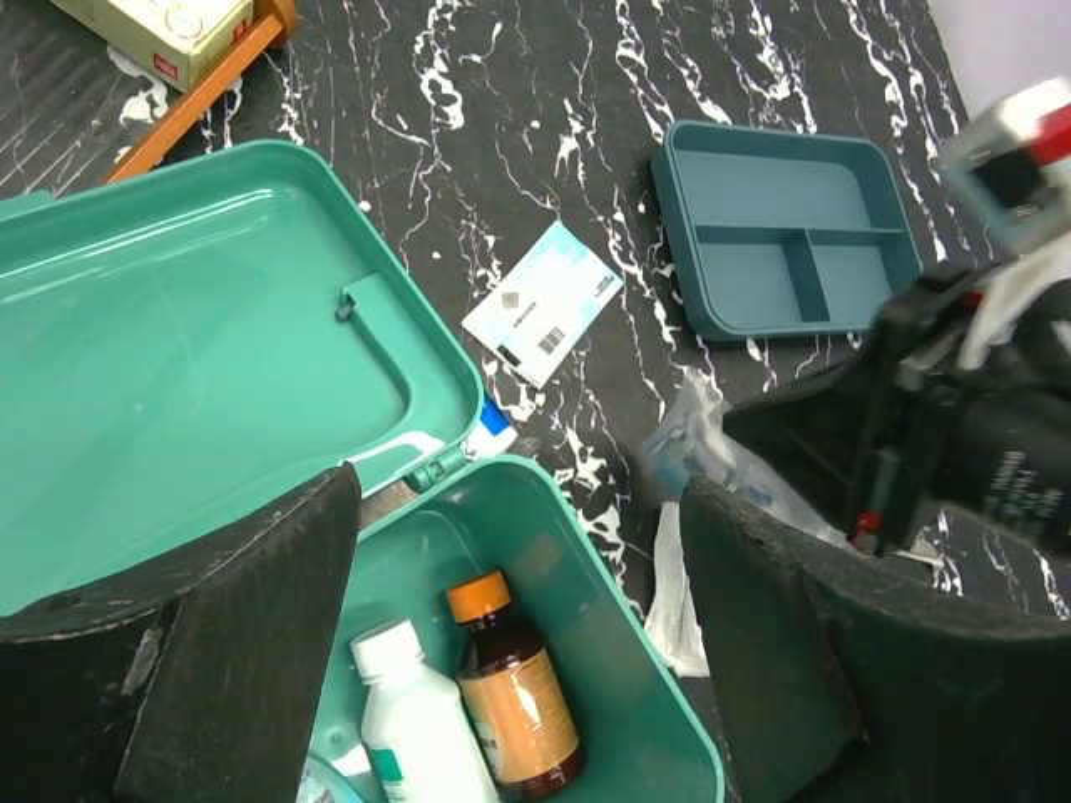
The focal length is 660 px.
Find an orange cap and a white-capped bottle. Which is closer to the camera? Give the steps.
Orange cap: at (477, 598), depth: about 30.8 cm
White-capped bottle: at (419, 736), depth: about 27.6 cm
Compare the depths: 27.6 < 30.8
Answer: white-capped bottle
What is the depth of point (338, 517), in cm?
13.6
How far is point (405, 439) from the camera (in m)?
0.243
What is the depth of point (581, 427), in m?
0.392
